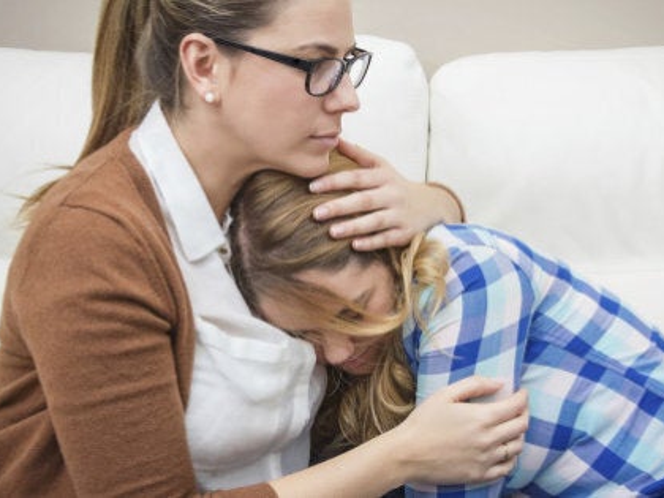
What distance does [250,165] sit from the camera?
1.22 metres

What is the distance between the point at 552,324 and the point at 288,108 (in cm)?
43

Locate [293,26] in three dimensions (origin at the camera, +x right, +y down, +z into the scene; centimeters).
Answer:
(-4, -24, 110)

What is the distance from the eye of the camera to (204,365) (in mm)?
1185

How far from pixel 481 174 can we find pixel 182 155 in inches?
24.4

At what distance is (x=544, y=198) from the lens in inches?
64.4

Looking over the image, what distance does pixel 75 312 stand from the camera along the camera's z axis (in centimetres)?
103

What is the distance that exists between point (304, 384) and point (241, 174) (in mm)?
277

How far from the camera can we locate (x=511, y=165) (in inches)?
64.3

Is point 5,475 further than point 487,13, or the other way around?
point 487,13

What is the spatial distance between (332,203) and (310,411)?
0.98ft

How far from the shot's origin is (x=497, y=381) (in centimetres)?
119

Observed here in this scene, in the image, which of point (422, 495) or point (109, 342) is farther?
point (422, 495)

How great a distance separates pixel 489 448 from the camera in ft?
3.86

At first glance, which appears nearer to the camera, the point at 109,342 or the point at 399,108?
the point at 109,342

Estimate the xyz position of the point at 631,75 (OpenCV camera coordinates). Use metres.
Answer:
(0.50, -0.29, 1.68)

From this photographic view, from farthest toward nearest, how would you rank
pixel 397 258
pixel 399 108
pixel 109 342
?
pixel 399 108, pixel 397 258, pixel 109 342

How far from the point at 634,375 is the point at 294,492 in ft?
1.49

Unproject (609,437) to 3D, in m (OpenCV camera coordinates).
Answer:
(0.35, 0.24, 1.27)

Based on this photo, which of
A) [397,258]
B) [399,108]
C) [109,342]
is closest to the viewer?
[109,342]

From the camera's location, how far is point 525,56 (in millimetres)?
1734

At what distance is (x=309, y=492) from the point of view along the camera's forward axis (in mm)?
1159

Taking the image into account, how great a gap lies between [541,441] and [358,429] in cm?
27
